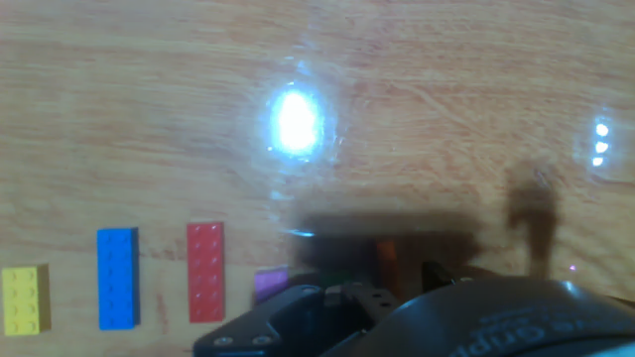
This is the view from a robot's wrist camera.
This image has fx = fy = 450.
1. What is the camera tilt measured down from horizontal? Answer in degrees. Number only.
88
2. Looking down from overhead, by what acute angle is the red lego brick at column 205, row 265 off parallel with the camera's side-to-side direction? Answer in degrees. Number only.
90
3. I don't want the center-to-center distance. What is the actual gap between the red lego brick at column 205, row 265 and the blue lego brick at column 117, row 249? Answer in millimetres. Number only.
24
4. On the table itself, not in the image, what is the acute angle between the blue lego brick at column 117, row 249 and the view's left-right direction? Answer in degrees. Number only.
89
